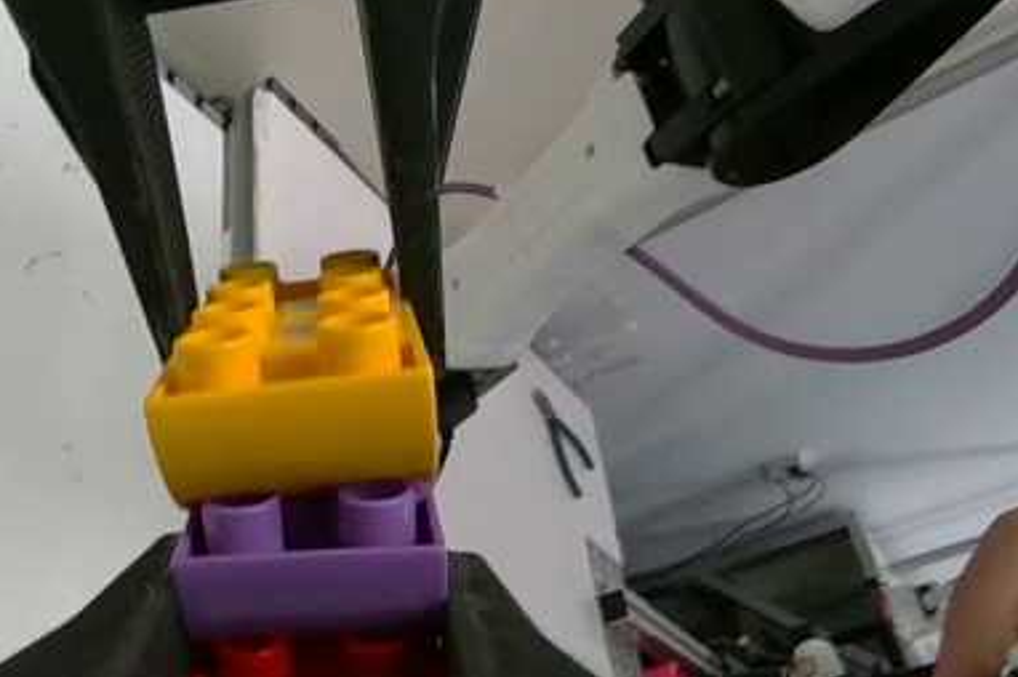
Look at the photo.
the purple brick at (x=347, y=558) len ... 3.2 centimeters
